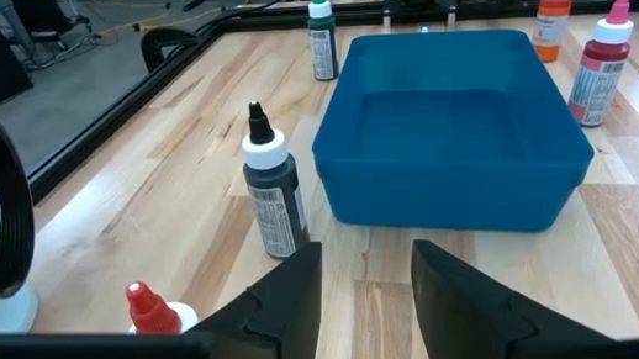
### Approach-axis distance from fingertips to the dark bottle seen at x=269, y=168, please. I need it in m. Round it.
The dark bottle seen at x=269, y=168 is 0.15 m ahead.

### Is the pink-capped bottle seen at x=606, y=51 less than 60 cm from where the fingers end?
Yes.

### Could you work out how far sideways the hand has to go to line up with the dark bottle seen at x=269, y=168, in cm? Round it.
Should be 5 cm left.

